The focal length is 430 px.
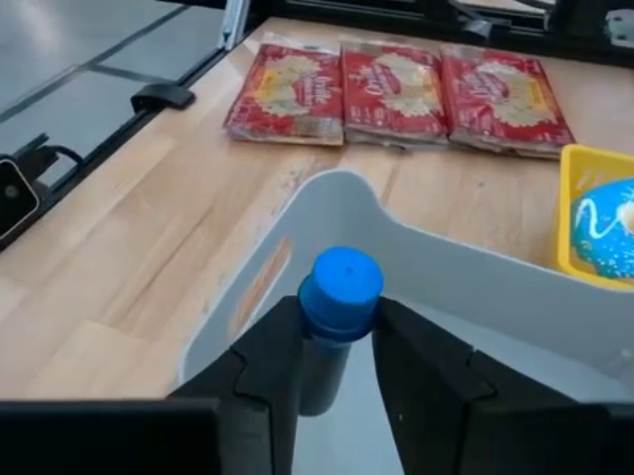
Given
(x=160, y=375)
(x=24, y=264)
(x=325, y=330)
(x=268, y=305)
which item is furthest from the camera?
(x=24, y=264)

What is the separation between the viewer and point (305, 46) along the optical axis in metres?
0.47

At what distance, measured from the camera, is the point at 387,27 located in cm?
51.4

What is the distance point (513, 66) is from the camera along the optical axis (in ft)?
1.43

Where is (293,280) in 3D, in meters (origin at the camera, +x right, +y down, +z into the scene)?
(-0.012, 0.022, 0.221)

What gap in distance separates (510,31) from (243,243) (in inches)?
15.70

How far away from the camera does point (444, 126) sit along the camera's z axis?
0.37 m

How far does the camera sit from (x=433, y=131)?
362 millimetres

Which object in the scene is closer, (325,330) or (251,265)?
(325,330)

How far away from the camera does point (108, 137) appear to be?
0.36 metres

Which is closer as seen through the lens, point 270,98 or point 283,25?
point 270,98

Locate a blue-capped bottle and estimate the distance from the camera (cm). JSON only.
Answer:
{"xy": [340, 306], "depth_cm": 8.9}

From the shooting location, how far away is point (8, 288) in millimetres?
256

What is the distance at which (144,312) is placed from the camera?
0.25m

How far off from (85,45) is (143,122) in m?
2.45

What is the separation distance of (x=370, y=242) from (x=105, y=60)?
2.47 m

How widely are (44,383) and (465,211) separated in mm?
286

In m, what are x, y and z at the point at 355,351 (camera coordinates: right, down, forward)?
(0.021, 0.062, 0.232)
